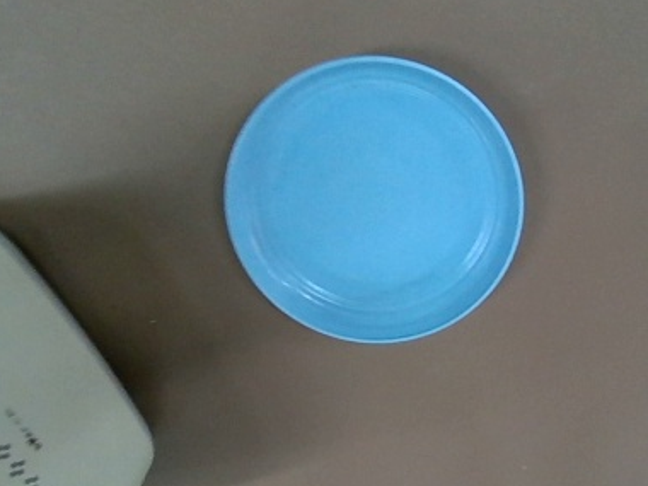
For a two-finger grasp, how wide is the blue plate at (376, 205)? No need to be exact. 20cm
How far do you reckon the blue plate at (376, 205) is from the toaster at (4, 444)? No need to be exact. 27cm
From where this photo was taken, how far away is the toaster at (4, 444)? No need to be exact. 38cm
